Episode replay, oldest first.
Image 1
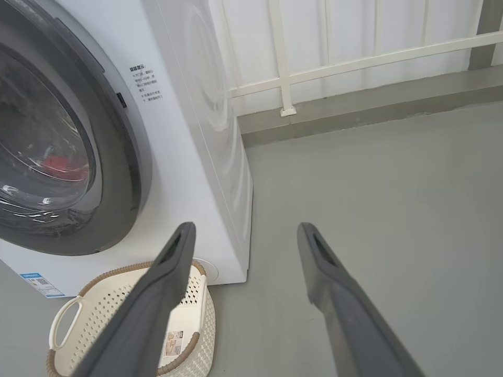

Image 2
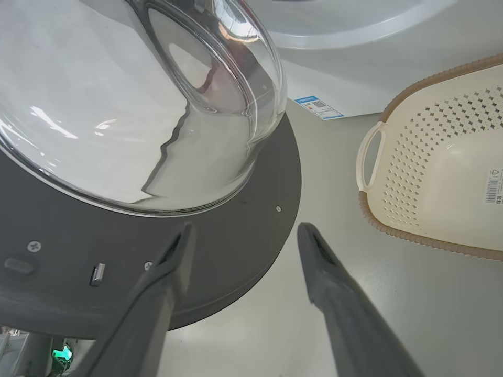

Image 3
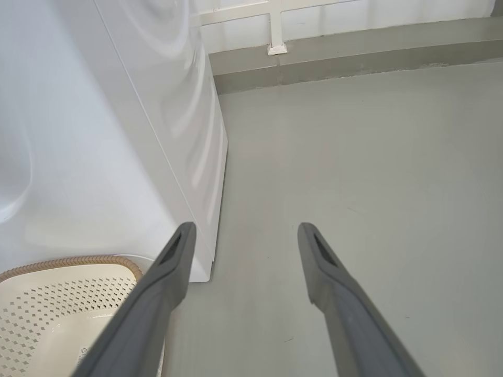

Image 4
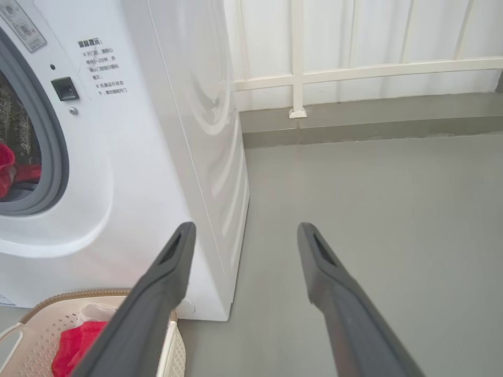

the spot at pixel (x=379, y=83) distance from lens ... 1082mm
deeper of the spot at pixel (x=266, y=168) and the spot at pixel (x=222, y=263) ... the spot at pixel (x=266, y=168)
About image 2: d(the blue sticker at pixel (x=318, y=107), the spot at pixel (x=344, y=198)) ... 219mm
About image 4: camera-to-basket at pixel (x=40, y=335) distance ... 416mm
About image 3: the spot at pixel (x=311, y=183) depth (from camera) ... 589mm
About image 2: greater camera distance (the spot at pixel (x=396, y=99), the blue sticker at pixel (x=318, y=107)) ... the blue sticker at pixel (x=318, y=107)
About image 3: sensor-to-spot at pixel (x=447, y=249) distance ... 440mm
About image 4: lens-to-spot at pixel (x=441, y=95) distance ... 1077mm
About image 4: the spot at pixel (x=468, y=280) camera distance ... 510mm
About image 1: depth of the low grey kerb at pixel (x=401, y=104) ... 1048mm
